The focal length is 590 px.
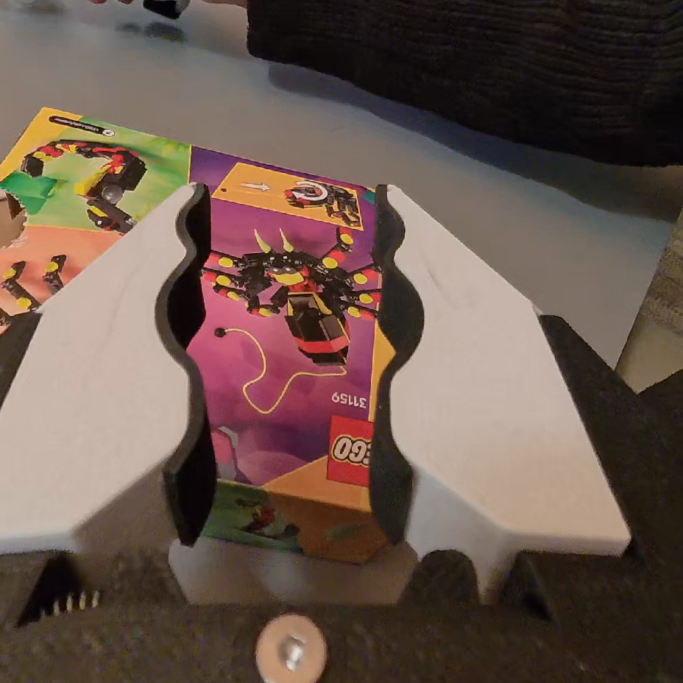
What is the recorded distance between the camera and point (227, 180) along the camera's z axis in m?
0.23

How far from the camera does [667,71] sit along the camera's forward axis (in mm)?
296

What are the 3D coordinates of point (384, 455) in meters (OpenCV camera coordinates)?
(0.005, 0.013, 0.080)

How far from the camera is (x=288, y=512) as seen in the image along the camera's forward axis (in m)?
0.18

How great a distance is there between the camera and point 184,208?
117 millimetres

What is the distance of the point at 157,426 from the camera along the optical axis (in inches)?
3.00

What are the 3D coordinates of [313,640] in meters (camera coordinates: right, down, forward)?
(-0.003, 0.025, 0.057)

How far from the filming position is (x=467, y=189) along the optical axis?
1.151ft

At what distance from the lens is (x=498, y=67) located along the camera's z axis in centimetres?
31.0

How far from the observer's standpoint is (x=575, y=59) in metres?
0.30

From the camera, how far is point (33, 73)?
0.30m
